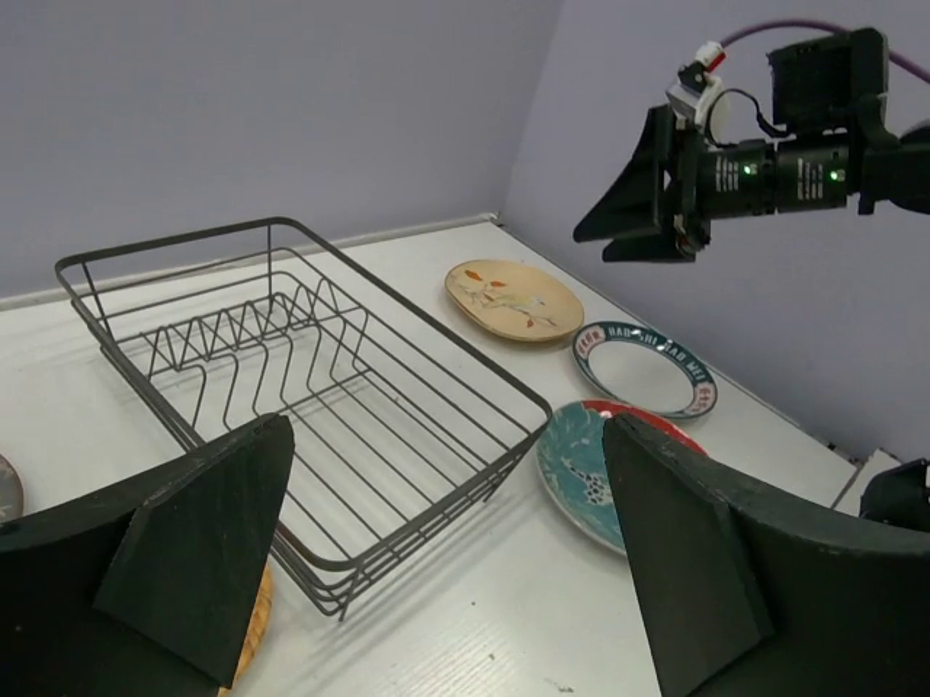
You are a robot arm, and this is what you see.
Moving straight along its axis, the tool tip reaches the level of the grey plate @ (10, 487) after 10.9 cm.
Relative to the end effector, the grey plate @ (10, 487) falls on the left.
